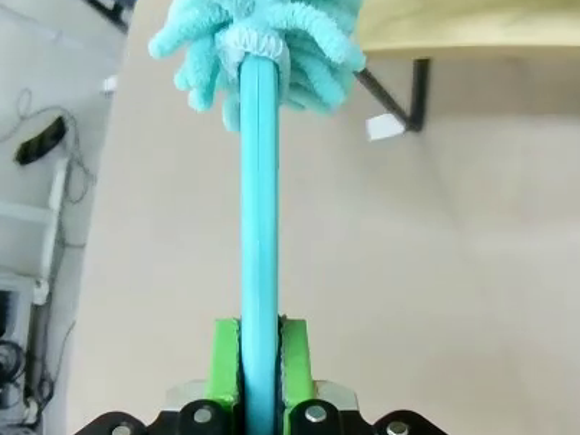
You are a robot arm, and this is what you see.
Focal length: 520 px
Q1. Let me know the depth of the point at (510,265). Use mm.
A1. The point at (510,265) sits about 381 millimetres away.

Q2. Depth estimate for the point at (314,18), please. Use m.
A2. It's roughly 0.13 metres from the lens.

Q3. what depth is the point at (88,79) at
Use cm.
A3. I'd estimate 207 centimetres.

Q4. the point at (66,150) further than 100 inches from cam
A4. nope

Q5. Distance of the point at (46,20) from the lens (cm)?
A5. Roughly 236 centimetres from the viewpoint.

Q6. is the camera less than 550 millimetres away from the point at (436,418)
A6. yep

